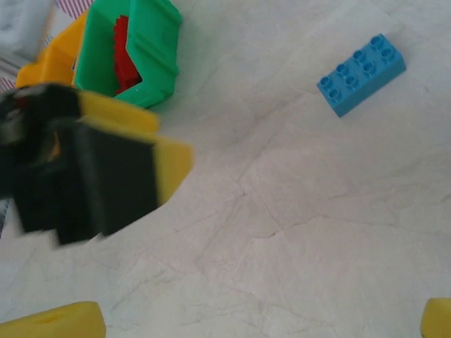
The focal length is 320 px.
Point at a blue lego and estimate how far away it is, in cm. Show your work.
Pixel: (362, 72)
Endpoints: (349, 57), (375, 92)
Size in pixels = sqrt((375 - 349)^2 + (92 - 57)^2) = 44 px
Real size ≈ 3.6 cm
Depth = focal length * real size / size in pixels = 320 * 3.6 / 44 = 26.2 cm
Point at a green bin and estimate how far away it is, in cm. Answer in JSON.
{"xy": [154, 57], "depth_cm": 39.3}
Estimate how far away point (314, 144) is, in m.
0.285
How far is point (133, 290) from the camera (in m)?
0.376
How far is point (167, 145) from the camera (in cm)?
17.0
